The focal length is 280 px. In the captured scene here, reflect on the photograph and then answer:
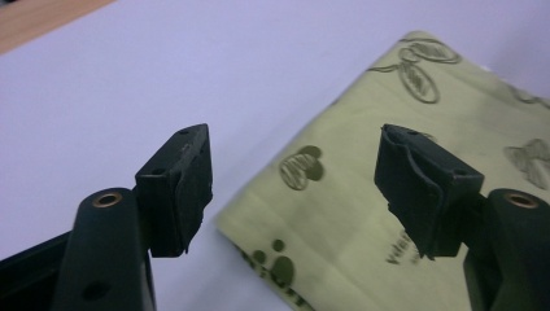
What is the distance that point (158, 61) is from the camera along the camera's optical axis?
238mm

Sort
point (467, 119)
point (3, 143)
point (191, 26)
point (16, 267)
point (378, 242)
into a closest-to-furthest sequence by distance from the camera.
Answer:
point (16, 267), point (378, 242), point (3, 143), point (467, 119), point (191, 26)

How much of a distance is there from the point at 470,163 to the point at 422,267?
0.091 meters

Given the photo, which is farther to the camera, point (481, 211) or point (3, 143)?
point (3, 143)

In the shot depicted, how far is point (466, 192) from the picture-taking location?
0.238 ft

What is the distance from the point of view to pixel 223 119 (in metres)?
0.211

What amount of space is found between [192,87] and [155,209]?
0.170 m

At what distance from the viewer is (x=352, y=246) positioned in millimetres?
170

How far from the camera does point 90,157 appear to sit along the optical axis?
0.193 meters

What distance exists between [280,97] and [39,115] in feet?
0.596

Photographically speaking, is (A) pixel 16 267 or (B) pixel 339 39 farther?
(B) pixel 339 39

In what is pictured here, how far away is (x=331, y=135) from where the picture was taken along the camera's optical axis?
8.26 inches

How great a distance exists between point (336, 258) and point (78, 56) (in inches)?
10.31

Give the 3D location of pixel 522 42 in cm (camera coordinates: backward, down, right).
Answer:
(-28.5, -11.6, 25.2)

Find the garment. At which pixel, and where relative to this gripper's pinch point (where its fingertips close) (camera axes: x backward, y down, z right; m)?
(362, 149), offset (-0.094, -0.006, 0.054)

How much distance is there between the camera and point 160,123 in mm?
207

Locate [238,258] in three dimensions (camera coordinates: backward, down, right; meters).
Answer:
(-0.167, 0.061, -0.022)

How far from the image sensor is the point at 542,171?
20.8 cm
